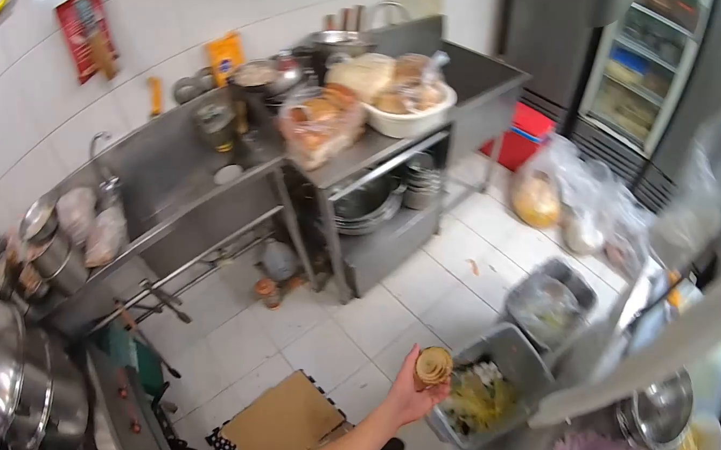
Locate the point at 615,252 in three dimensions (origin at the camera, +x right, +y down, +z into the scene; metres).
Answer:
(1.443, 0.171, 1.491)

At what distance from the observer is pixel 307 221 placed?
57.07 inches

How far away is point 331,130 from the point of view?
88.6 centimetres

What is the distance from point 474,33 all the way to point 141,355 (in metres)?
2.379

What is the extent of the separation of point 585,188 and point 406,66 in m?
1.355

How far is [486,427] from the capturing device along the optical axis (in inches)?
35.83

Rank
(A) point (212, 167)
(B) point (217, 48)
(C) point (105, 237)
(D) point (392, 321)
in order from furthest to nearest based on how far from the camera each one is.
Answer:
1. (D) point (392, 321)
2. (A) point (212, 167)
3. (B) point (217, 48)
4. (C) point (105, 237)

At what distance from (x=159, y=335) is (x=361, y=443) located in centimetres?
160.8

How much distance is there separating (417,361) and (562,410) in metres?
0.342

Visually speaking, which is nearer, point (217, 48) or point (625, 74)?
point (217, 48)

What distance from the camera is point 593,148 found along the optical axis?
1.649 metres

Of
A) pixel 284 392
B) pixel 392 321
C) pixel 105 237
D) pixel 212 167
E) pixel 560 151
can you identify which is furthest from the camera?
pixel 560 151

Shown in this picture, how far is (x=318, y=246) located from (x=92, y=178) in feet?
3.291

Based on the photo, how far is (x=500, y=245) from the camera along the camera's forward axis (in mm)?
1782

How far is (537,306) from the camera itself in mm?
1061

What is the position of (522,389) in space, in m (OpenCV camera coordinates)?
(0.575, 0.604, 0.995)

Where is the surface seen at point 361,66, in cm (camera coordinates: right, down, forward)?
(-0.4, -51.8, 100.5)

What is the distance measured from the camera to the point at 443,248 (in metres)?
1.731

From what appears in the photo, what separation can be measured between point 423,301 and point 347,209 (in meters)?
0.597

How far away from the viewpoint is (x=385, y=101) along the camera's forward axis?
95.1cm

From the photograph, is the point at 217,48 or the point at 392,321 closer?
the point at 217,48

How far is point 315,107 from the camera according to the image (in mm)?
946
